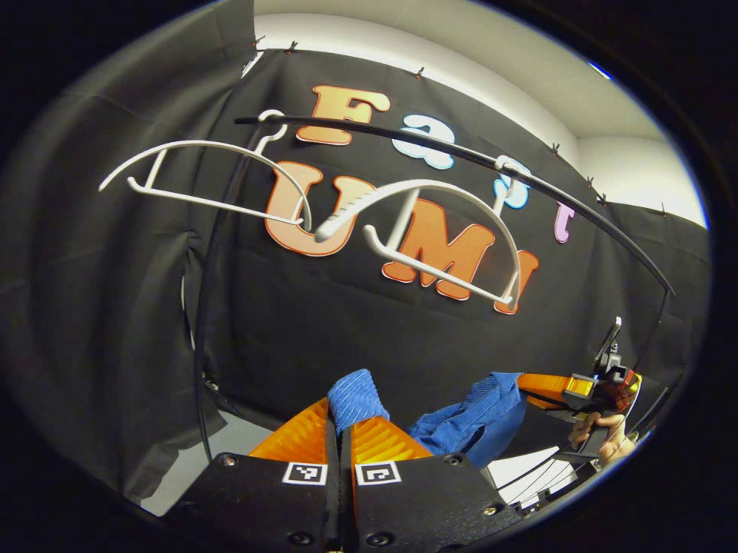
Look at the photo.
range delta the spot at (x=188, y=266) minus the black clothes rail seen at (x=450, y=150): 431 mm.
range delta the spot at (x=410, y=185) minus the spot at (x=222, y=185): -483 mm.
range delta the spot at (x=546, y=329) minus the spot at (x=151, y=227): 503 mm.
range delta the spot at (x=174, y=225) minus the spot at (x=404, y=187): 430 mm.
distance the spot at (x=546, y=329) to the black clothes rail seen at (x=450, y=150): 1225 mm.
